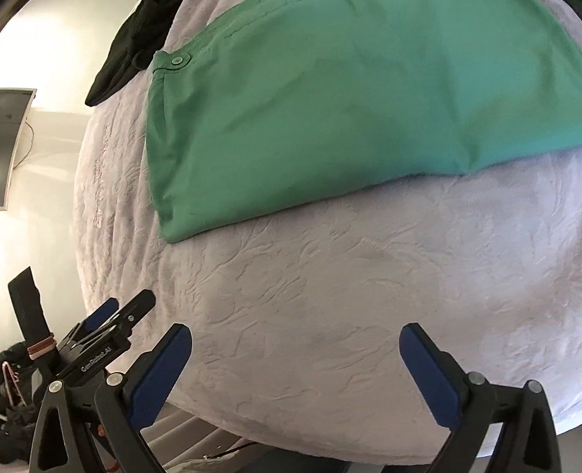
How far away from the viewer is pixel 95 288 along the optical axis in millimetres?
419

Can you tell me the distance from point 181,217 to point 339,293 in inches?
7.08

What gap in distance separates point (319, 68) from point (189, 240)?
220 millimetres

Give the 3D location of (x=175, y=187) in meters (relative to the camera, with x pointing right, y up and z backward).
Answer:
(-0.129, 0.057, -0.256)

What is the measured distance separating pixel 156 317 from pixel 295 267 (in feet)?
0.75

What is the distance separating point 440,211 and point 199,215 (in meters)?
0.21

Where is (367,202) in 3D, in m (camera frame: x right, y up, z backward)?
(0.057, 0.027, -0.181)

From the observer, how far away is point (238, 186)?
0.22m

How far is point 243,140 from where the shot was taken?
0.721ft

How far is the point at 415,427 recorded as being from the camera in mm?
141

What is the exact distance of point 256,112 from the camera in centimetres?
21.5

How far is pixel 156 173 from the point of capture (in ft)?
0.86

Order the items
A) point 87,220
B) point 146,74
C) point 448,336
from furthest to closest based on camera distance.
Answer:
point 87,220
point 146,74
point 448,336

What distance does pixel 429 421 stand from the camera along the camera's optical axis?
13.7 centimetres

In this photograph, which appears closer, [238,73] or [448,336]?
[448,336]

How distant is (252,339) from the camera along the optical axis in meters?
0.23

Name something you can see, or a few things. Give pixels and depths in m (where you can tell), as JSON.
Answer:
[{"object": "dark screen", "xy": [3, 146]}, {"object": "green garment", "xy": [341, 93], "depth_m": 0.177}]

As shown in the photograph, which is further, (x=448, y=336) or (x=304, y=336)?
(x=304, y=336)
